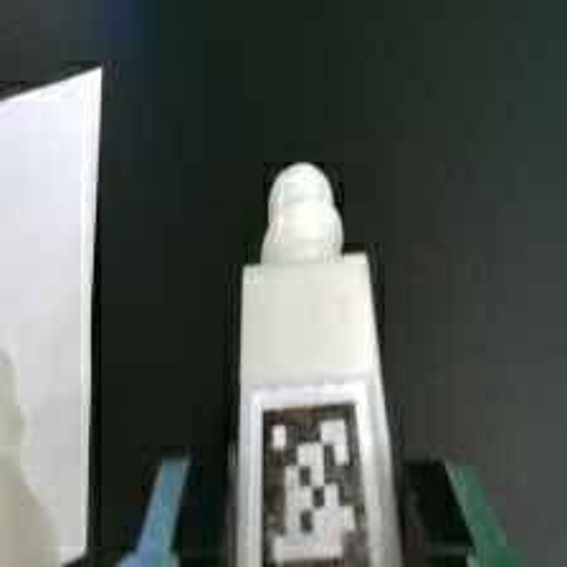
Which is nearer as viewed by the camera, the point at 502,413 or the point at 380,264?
the point at 502,413

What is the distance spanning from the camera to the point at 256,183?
0.15m

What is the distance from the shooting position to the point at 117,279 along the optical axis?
0.13 meters

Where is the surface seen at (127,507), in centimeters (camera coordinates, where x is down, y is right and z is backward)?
(3.4, -4.2, -10.5)

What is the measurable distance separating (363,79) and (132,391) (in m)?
0.11

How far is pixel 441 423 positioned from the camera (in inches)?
4.25

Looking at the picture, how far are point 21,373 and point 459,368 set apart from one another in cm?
12.9

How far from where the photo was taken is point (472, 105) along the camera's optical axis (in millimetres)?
155

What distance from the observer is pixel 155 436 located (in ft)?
0.37

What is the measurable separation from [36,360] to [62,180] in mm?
47

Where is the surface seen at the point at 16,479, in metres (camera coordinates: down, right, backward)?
(0.025, -0.059, -0.087)

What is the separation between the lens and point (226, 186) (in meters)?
0.15

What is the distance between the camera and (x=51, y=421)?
0.374ft

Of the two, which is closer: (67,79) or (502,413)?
(502,413)

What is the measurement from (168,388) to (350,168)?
0.08m

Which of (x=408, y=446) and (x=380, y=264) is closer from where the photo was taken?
(x=408, y=446)

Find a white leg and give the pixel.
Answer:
[310,355]

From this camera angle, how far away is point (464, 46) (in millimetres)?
169
